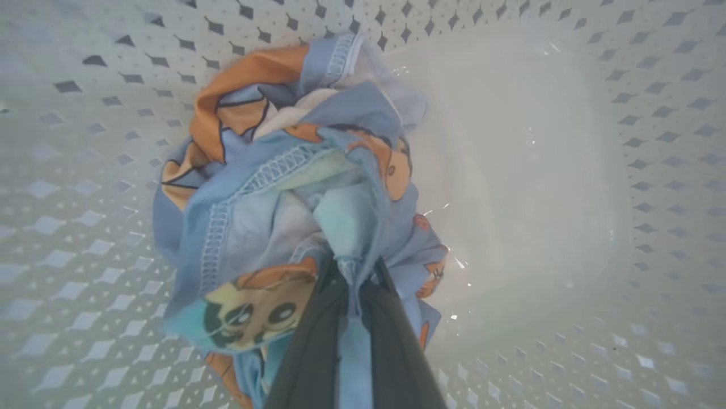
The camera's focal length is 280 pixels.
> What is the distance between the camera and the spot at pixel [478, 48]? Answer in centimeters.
15.2cm.
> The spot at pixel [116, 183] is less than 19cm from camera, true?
Yes.
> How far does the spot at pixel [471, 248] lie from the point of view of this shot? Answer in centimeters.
18.4cm.
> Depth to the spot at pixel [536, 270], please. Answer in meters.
0.181m.
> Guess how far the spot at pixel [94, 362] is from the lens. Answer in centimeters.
10.1cm.
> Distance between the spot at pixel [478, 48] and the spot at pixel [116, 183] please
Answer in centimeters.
19.1cm.
